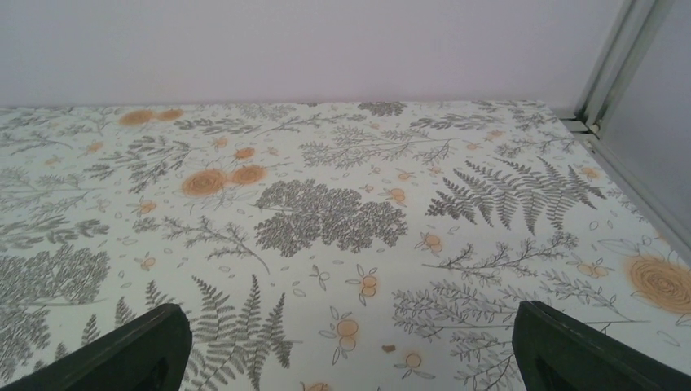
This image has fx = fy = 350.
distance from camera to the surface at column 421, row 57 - 41 cm.
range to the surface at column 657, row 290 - 23 cm.
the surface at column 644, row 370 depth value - 6 cm.
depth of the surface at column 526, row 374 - 9 cm.
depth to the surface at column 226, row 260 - 26 cm.
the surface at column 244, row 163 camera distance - 35 cm.
